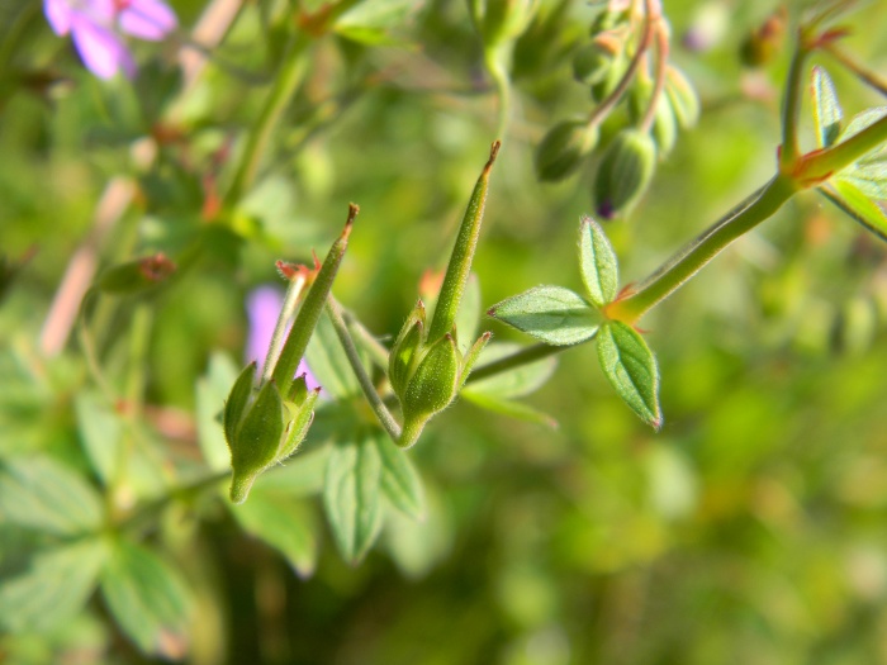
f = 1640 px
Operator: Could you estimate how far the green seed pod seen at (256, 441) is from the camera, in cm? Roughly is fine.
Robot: Roughly 12 cm from the viewpoint.
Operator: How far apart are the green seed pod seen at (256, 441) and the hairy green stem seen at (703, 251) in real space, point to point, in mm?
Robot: I'd say 36 mm.
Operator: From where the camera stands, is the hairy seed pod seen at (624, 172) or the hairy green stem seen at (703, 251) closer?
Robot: Pretty sure it's the hairy green stem.
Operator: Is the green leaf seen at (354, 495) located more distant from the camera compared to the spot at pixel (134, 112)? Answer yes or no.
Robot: No
